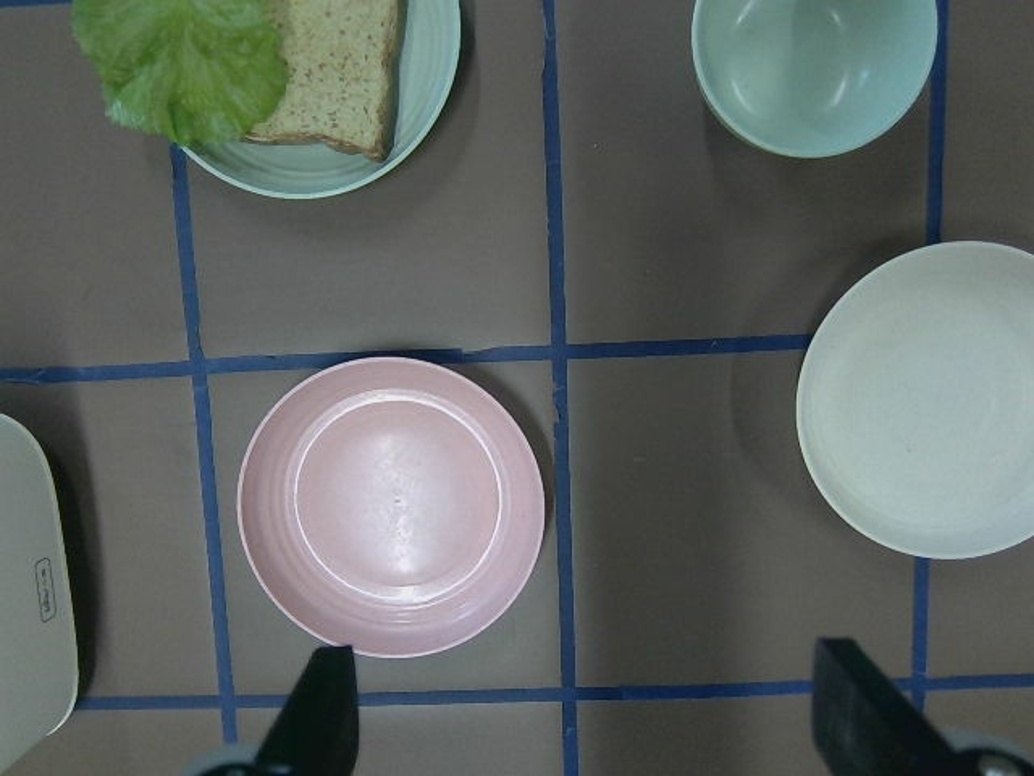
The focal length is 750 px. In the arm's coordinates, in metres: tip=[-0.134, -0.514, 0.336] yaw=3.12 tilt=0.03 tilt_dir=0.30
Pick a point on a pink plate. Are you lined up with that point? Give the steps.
Pink plate: at (393, 501)
Spot straight below the gripper: (555, 417)
Offset right in the image ≈ -0.112 m
Offset up in the image ≈ -0.058 m
Image right, in the arm's axes = (cos(yaw), sin(yaw)) = (cos(3.12), sin(3.12)) = (-1.000, 0.022)
Image up, in the arm's axes = (-sin(yaw), cos(yaw)) = (-0.022, -1.000)
Move = offset right · image right + offset up · image up = -0.112 · (-1.000, 0.022) + (-0.058) · (-0.022, -1.000) = (0.113, 0.056) m
Goal = tip + move = (-0.134, -0.514) + (0.113, 0.056) = (-0.021, -0.458) m
Distance to move = √(0.113² + 0.056²) = 0.126 m
Lined up (within 0.02 m)? 0.126 ≥ 0.02, so no
